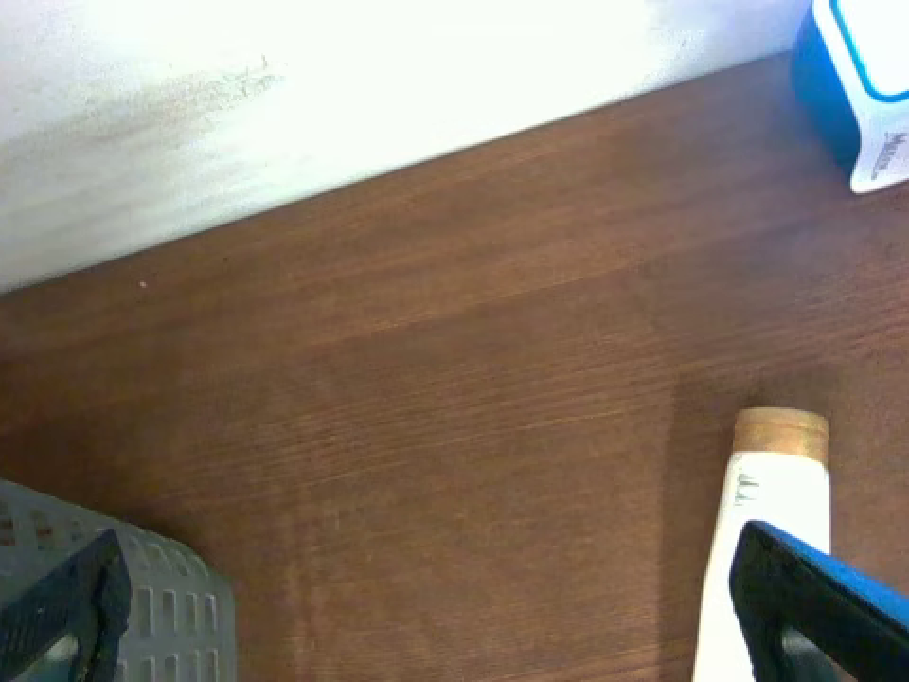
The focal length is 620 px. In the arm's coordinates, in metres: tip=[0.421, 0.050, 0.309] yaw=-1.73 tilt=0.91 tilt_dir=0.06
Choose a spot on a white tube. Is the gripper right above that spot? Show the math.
White tube: pixel (775, 489)
Where the gripper would land: (567, 606)
Offset right in the image ≈ 0.118 m
Offset up in the image ≈ 0.057 m
Image right, in the arm's axes = (cos(yaw), sin(yaw)) = (cos(-1.73), sin(-1.73)) = (-0.159, -0.987)
Image up, in the arm's axes = (-sin(yaw), cos(yaw)) = (0.987, -0.159)
Move = offset right * image right + offset up * image up = 0.118 * (-0.159, -0.987) + 0.057 * (0.987, -0.159) = (0.037, -0.126) m
Target = tip + move = (0.421, 0.050) + (0.037, -0.126) = (0.458, -0.076) m
Length of the move = sqrt(0.037^2 + (-0.126)^2) = 0.131 m
Lined up (within 0.02 m)? 0.131 >= 0.02, so no
